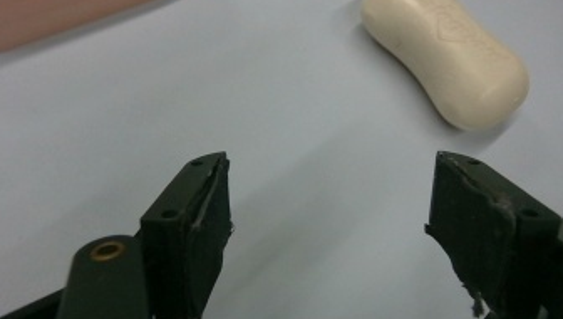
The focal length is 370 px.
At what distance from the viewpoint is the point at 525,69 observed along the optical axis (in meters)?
0.169

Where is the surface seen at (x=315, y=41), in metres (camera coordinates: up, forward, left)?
(0.065, 0.198, -0.019)

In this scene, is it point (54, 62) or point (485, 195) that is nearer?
point (485, 195)

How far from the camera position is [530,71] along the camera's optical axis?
207 mm

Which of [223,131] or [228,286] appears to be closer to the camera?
[228,286]

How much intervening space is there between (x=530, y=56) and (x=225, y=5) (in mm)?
185

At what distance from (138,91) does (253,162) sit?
65 mm

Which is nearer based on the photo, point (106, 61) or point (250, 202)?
point (250, 202)

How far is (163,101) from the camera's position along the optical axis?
0.173m

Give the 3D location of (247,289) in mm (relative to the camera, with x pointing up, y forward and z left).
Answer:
(-50, 143, 13)

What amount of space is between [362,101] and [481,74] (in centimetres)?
5.7

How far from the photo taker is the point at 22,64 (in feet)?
0.566

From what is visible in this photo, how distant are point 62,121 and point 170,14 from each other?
0.253ft

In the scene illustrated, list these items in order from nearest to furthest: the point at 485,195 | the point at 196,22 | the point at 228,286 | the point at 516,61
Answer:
the point at 485,195 < the point at 228,286 < the point at 516,61 < the point at 196,22

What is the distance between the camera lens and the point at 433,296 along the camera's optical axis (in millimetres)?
149

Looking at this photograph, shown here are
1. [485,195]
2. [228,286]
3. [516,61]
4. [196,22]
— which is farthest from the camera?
[196,22]

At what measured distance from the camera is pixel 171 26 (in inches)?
7.52

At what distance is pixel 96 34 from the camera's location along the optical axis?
0.184 metres

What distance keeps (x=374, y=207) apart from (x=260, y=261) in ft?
0.183

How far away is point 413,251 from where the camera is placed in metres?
0.156

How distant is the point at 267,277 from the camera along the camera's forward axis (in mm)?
145

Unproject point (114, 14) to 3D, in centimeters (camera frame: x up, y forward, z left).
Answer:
(7.3, 18.6, 8.4)

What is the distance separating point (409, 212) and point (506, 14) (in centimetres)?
16.1
